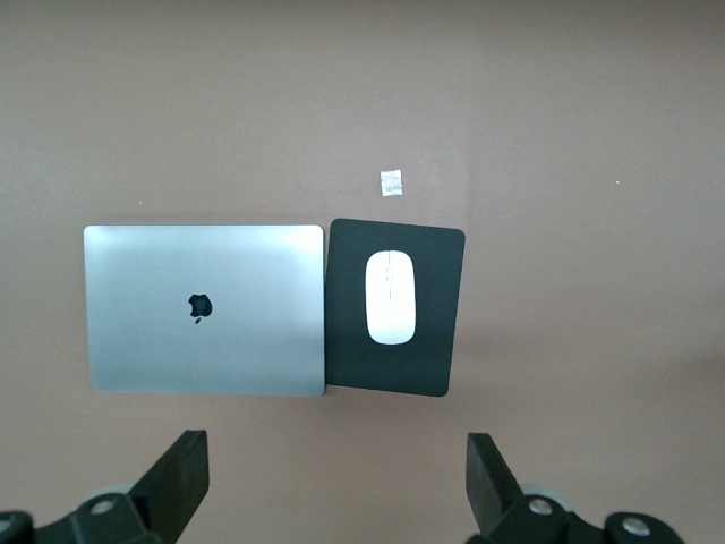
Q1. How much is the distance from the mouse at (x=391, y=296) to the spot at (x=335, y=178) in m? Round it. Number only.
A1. 0.16

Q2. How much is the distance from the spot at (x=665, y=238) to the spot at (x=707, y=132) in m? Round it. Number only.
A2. 0.13

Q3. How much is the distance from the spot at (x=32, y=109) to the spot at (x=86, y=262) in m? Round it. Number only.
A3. 0.20

